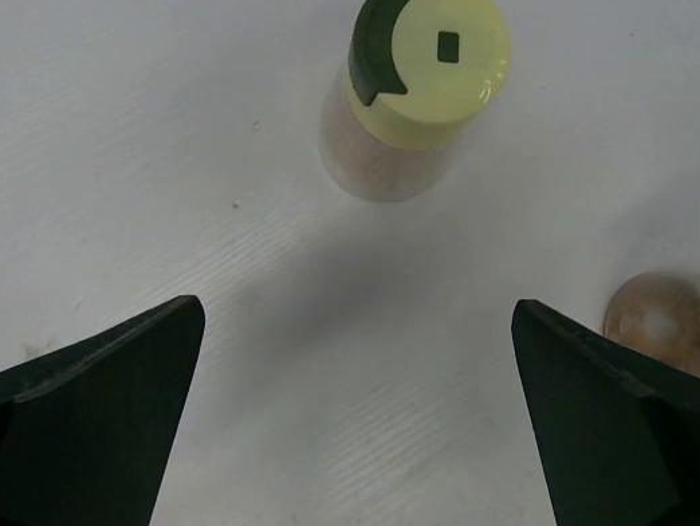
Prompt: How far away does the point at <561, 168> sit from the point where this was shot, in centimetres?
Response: Maybe 25.5 centimetres.

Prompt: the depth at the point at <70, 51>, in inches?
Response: The point at <70, 51> sits about 9.4 inches away.

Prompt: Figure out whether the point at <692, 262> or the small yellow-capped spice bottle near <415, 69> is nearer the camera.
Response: The closer one is the small yellow-capped spice bottle near <415, 69>.

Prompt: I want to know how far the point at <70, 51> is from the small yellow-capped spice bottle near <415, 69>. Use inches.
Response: It's about 7.0 inches.

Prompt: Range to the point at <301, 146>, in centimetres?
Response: It's 24.5 centimetres away.

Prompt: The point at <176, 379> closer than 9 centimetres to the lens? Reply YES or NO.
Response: NO

